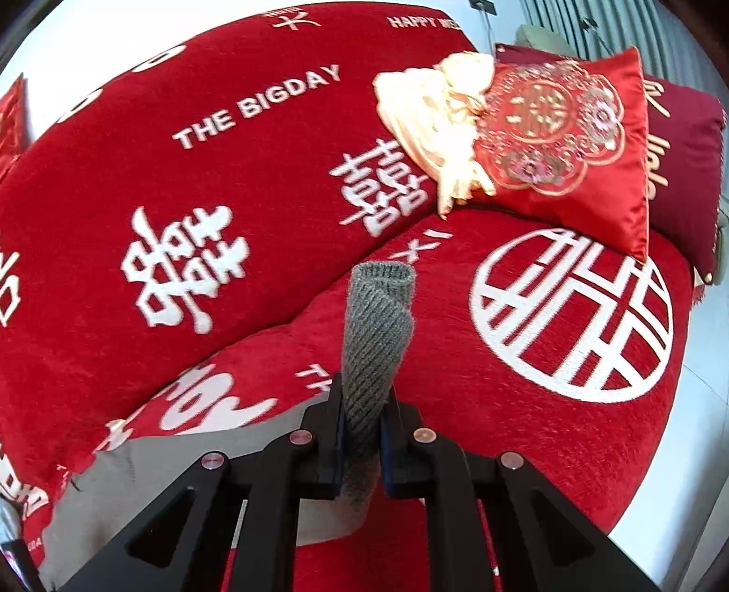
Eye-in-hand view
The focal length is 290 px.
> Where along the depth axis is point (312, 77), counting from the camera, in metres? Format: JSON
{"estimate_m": 0.402}
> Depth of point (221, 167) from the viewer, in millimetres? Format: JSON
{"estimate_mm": 371}
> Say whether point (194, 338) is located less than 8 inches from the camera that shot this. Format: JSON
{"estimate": false}
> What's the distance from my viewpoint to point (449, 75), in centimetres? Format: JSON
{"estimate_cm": 44.6}
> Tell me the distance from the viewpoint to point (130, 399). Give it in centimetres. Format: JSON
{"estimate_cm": 33.2}
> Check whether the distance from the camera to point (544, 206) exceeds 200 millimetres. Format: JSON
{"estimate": true}
